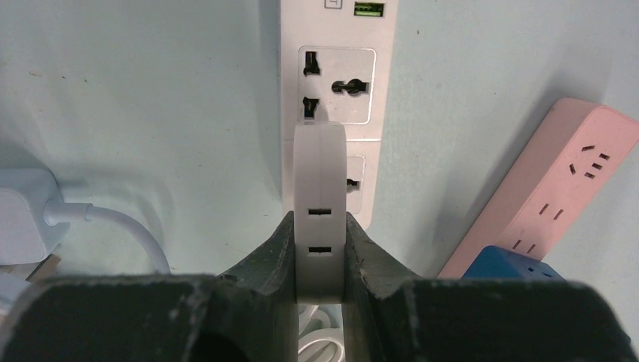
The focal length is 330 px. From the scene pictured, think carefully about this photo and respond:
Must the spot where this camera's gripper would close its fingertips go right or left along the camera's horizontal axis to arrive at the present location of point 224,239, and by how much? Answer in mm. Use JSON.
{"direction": "left", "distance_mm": 62}

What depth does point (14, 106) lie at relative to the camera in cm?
15.4

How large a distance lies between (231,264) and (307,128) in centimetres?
14.6

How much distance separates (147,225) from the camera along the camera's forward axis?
0.631 feet

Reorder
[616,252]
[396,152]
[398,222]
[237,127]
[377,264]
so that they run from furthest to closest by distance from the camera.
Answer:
[616,252], [398,222], [396,152], [237,127], [377,264]

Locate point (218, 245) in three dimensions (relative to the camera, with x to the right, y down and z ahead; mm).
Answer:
(-66, 40, 206)

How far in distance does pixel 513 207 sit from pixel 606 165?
57 millimetres

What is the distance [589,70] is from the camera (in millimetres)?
192

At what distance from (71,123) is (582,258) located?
370mm

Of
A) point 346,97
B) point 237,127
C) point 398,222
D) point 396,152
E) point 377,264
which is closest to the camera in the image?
point 377,264

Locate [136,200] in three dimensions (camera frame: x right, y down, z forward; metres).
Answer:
(-0.106, 0.010, 0.184)

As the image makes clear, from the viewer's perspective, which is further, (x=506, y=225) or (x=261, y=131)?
(x=506, y=225)

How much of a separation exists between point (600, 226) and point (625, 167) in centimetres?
5.1

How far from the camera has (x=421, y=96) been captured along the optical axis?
0.605 feet

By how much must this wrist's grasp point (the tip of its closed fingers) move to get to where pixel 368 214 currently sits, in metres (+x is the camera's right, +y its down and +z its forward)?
(0.027, 0.001, 0.031)

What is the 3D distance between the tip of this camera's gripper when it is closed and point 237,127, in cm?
7.0

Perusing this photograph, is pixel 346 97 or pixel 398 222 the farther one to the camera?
pixel 398 222

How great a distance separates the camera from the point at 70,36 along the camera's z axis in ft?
0.475

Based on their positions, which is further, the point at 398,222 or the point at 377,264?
the point at 398,222

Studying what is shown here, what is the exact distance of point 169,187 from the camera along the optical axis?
0.184 metres

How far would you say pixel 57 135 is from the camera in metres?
0.162

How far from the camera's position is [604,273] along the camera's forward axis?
0.278 m

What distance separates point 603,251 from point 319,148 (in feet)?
0.968

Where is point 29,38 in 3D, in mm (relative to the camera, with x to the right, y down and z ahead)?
(-130, -64, 143)

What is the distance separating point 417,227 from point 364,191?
73 millimetres

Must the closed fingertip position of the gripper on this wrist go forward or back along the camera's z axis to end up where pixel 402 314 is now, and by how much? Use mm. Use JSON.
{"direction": "back", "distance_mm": 117}

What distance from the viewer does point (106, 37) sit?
0.483 ft
